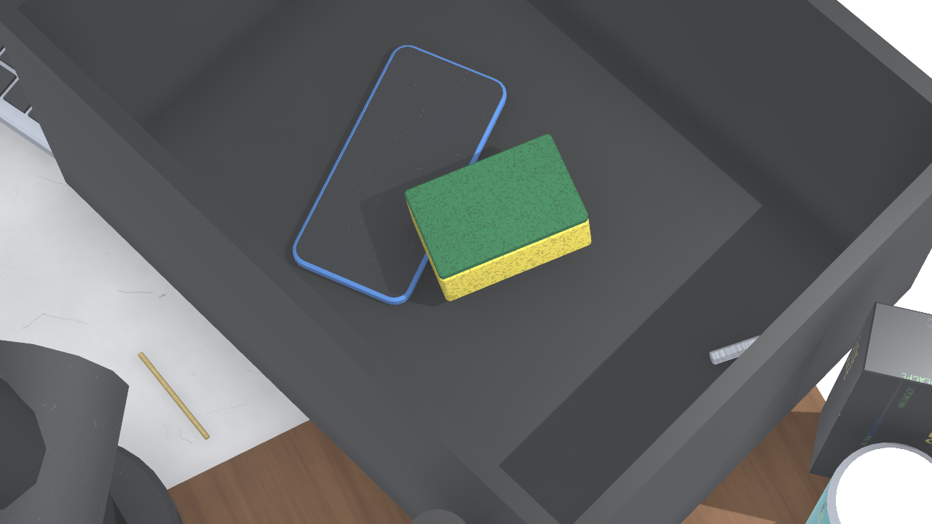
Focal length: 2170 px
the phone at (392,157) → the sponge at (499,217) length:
10 centimeters
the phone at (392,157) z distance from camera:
128 centimeters
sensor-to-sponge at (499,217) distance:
122 centimeters
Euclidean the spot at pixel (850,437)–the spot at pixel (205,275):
35 centimeters
